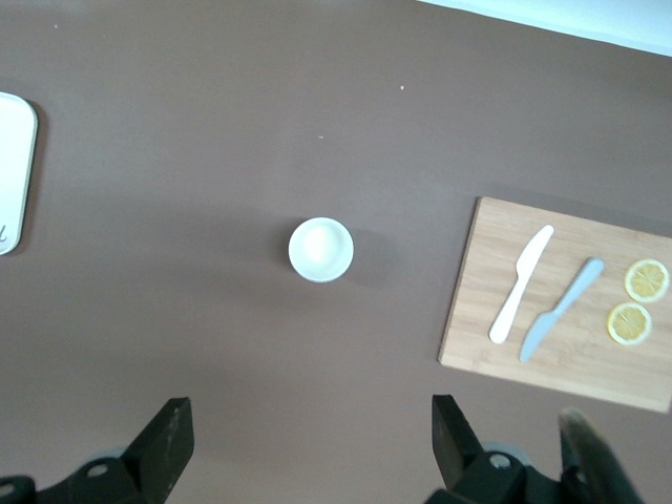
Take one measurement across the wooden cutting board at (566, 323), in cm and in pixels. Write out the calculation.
Real span ≈ 23.5 cm
Opposite edges: (552, 389), (589, 221)
Span in the image = √((589 − 552)² + (389 − 221)²) = 172 px
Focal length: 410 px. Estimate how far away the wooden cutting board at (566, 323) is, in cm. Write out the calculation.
Distance from the camera = focal length × real span / span in the image = 410 × 23.5 / 172 = 56.0 cm
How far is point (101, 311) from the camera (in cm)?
57.1
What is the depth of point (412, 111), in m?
0.541
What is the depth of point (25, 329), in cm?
57.5
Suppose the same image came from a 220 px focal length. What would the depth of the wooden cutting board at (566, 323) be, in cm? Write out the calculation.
Distance from the camera = focal length × real span / span in the image = 220 × 23.5 / 172 = 30.1 cm
